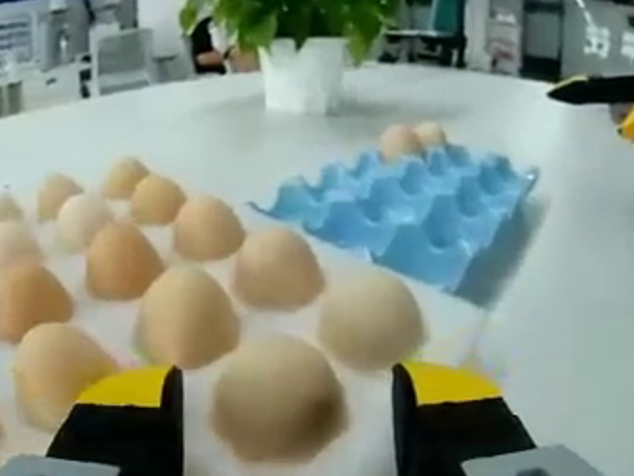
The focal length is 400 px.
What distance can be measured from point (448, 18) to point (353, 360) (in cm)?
175.0

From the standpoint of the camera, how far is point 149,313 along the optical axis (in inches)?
5.47

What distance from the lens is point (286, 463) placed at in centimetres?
10.2

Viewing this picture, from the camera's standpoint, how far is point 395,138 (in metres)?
0.340

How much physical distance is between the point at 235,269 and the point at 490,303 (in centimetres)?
14.7

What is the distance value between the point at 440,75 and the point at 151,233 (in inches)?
52.24

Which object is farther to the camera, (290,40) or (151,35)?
(151,35)

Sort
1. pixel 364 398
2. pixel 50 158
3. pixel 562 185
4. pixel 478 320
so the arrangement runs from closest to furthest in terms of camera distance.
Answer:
pixel 364 398 < pixel 478 320 < pixel 562 185 < pixel 50 158

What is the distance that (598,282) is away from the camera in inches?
9.08

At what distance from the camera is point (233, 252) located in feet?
0.667

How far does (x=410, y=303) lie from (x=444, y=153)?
236 mm

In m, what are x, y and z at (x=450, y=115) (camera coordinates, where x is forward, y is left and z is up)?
(0.676, -0.244, 0.213)

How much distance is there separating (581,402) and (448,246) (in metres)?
0.118

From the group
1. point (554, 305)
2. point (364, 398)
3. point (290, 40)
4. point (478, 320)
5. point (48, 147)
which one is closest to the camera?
point (364, 398)

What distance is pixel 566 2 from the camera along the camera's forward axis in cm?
412.6

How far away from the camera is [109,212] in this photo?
0.697 ft

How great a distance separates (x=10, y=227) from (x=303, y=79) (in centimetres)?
53.4

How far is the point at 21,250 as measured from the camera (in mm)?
167

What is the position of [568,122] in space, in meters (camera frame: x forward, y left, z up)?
(0.702, -0.532, 0.216)

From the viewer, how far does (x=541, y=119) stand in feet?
2.329

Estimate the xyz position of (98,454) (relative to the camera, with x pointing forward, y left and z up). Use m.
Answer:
(0.065, 0.043, -0.046)

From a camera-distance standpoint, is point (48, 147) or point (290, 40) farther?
point (290, 40)

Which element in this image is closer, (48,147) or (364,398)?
(364,398)
